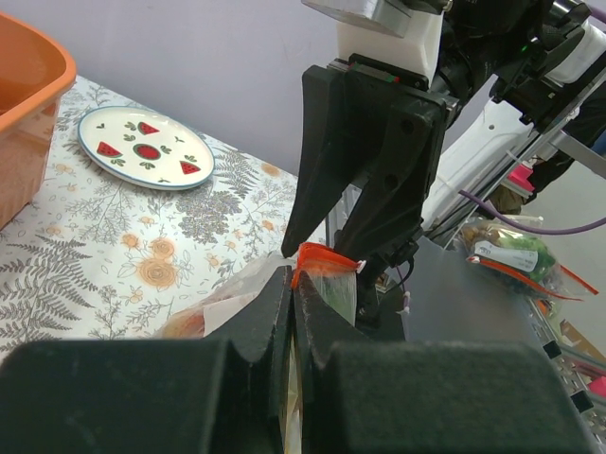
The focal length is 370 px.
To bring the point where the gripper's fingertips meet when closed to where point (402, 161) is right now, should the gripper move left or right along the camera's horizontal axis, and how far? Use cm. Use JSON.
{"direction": "right", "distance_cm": 5.9}

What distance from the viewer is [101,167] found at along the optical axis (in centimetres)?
51.8

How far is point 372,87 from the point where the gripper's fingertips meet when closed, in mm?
115

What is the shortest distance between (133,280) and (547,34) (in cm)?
43.6

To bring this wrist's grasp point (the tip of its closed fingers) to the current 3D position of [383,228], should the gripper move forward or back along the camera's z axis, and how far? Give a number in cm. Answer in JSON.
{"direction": "forward", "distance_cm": 9.5}

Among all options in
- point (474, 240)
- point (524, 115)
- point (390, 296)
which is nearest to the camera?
point (524, 115)

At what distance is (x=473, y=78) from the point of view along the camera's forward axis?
0.241 metres

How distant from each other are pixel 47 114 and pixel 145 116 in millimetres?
317

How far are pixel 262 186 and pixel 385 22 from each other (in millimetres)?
529

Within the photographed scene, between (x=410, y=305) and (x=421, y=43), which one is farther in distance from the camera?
(x=410, y=305)

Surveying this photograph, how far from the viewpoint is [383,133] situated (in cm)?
21.9

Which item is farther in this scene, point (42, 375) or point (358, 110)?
point (358, 110)

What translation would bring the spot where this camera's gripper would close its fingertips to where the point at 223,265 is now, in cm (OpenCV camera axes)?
(-9.4, 2.9, 34.8)

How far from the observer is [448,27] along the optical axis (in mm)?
227

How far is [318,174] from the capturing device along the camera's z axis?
23.5 cm

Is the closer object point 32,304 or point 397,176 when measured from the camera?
point 397,176

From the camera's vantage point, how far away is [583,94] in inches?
17.47

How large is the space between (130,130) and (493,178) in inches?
25.75

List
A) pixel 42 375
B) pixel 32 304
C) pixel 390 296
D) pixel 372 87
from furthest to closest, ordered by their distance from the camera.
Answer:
1. pixel 390 296
2. pixel 32 304
3. pixel 372 87
4. pixel 42 375

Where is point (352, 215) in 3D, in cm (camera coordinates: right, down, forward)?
(3.4, -0.9, 22.5)

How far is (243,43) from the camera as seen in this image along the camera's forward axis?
664 mm

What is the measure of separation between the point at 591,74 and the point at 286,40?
456 mm

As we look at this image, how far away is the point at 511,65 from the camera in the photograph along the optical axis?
0.271 metres

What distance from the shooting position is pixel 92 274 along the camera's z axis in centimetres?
39.6

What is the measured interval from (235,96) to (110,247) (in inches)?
16.34

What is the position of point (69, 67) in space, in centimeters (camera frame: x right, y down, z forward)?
(-21.5, -15.5, 34.9)

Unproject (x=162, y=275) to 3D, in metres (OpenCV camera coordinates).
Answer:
(-0.157, 0.053, 0.437)
